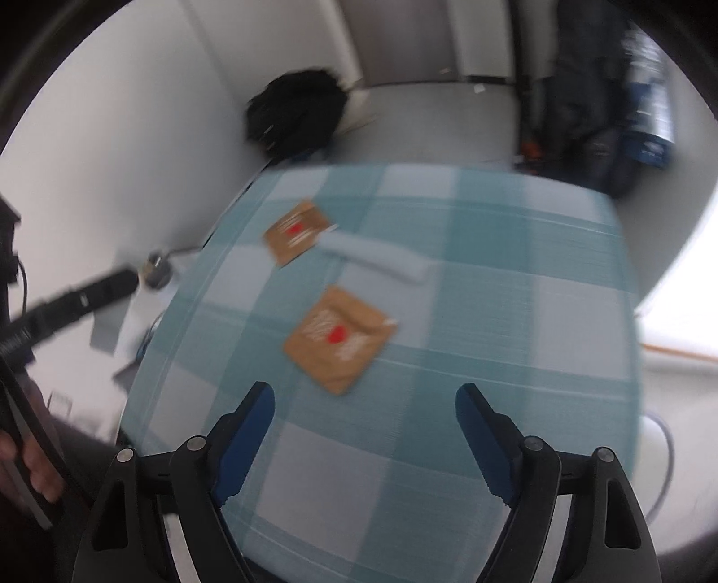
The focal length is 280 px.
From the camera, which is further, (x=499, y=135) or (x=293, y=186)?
(x=499, y=135)

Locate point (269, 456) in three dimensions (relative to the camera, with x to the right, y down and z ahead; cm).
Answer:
(-6.6, 9.8, 16.2)

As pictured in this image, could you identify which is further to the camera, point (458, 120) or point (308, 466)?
point (458, 120)

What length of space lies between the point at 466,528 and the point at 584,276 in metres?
0.19

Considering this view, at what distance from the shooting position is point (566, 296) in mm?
160

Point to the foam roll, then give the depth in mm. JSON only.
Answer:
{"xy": [377, 258], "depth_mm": 209}

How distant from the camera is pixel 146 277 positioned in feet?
2.07

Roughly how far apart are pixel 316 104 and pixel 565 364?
3.764ft

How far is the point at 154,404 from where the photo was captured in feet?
0.67

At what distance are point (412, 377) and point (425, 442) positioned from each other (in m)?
0.04

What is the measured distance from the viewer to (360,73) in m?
1.71

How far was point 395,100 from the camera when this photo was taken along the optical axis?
1.49 meters

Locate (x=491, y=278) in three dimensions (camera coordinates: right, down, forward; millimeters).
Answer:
(90, -24, 185)

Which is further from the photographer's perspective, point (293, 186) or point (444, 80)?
point (444, 80)

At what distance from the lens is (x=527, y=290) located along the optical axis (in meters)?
0.17

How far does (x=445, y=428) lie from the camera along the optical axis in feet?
0.48

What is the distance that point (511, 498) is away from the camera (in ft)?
0.18

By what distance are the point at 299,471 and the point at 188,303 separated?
21.4 centimetres
